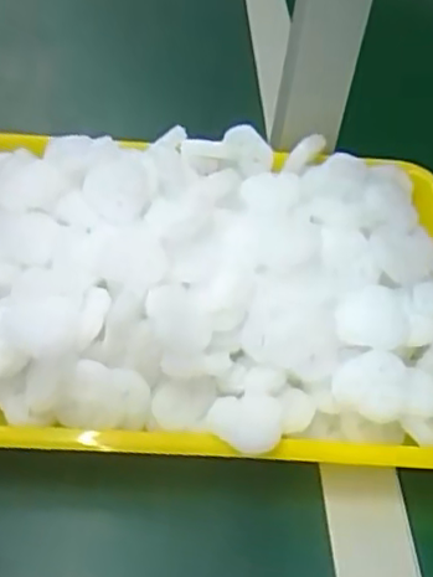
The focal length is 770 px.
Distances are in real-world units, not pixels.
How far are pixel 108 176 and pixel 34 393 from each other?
13.7 cm

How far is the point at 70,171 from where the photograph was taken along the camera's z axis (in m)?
0.439

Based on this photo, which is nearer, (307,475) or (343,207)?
(307,475)

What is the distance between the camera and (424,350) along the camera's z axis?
0.418m

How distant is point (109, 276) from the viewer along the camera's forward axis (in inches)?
15.55

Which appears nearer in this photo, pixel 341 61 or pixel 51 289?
pixel 51 289

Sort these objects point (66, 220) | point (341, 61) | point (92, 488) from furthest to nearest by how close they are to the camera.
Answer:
point (341, 61) > point (66, 220) > point (92, 488)

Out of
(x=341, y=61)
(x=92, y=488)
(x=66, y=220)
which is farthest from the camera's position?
(x=341, y=61)

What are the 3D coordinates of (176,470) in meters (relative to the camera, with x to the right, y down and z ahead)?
(-0.019, 0.088, 0.365)

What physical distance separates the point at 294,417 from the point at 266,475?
3.2 cm

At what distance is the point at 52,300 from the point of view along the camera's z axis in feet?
1.245

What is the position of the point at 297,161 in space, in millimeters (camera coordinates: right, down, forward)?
(52, -82, 506)

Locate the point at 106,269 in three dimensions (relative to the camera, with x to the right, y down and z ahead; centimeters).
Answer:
(-5.7, -1.0, 39.7)

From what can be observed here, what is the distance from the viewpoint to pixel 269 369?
385 millimetres

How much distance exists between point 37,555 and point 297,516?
0.416 ft

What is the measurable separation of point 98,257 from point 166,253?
36mm

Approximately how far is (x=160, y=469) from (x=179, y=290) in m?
0.090

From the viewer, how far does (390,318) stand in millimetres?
396

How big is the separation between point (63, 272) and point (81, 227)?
0.034 metres

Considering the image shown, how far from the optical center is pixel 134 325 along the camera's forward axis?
1.245 ft

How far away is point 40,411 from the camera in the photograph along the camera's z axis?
1.196 feet

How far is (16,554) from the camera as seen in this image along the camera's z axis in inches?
14.28
